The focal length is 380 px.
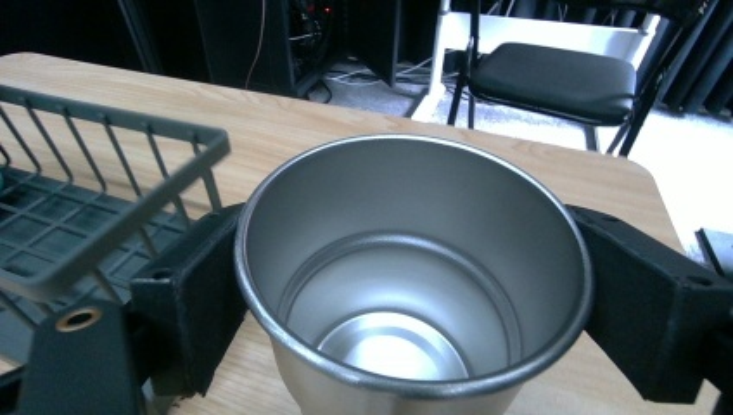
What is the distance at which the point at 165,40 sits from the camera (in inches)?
54.18

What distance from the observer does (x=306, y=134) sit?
1.213 ft

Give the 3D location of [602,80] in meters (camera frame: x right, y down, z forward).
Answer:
(0.566, -0.303, 0.892)

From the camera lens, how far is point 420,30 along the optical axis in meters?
1.916

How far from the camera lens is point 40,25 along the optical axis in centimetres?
113.5

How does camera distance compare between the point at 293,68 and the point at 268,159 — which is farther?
the point at 293,68

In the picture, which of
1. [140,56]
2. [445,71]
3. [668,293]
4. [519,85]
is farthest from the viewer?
[445,71]

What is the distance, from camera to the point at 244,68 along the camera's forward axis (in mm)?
1483

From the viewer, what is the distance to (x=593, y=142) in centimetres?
143.2

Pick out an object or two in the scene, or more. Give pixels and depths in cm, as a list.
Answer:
- smooth steel cup [415, 260]: 12.9 cm

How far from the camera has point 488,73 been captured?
915mm

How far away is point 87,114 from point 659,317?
238 millimetres

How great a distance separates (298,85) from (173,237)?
1589 mm

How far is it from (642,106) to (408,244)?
3.102 ft

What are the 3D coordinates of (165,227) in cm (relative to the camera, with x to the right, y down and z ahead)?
(-11.1, 1.1, 20.8)

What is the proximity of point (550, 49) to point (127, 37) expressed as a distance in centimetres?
137.0

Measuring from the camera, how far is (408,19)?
1.911m

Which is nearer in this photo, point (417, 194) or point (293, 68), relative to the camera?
point (417, 194)
